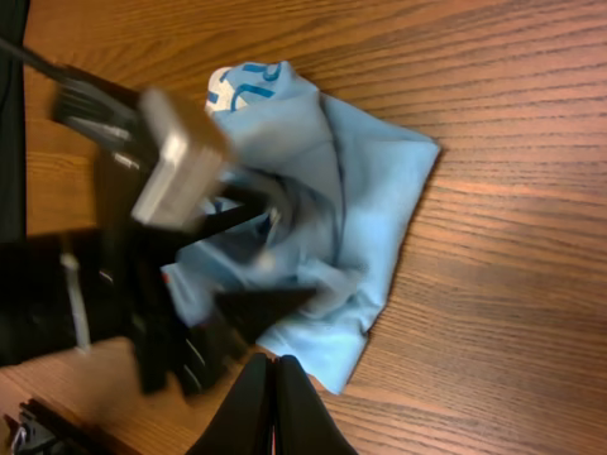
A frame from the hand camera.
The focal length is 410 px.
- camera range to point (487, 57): 27.2 centimeters.
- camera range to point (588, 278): 25.8 centimeters.
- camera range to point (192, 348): 18.4 centimeters.
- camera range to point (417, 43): 29.0 centimeters.
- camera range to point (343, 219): 31.2 centimeters.
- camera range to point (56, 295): 16.1 centimeters.
